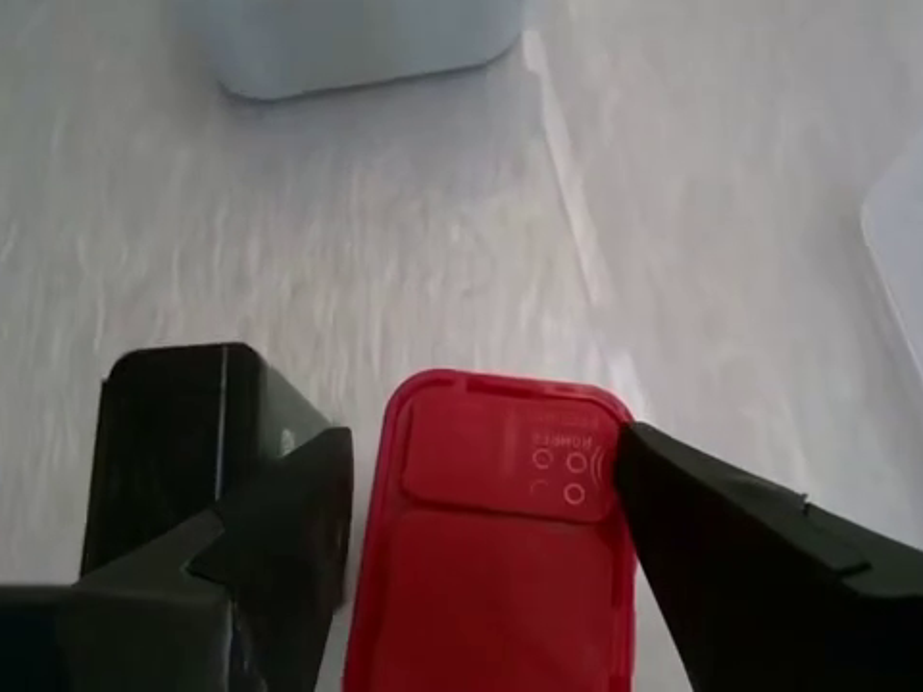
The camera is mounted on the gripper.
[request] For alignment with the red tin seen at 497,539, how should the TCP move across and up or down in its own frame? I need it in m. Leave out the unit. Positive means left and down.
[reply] 0.000, 0.013
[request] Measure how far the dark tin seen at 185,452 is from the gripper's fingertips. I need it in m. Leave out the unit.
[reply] 0.056
